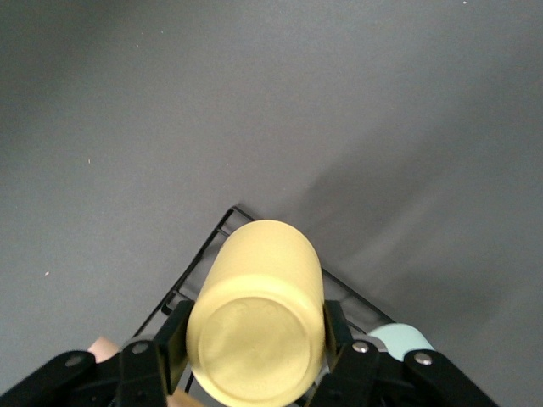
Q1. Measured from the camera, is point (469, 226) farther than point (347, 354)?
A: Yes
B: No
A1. A

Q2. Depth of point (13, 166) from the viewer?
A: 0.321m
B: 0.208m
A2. A

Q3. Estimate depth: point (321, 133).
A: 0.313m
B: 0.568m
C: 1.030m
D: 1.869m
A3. A

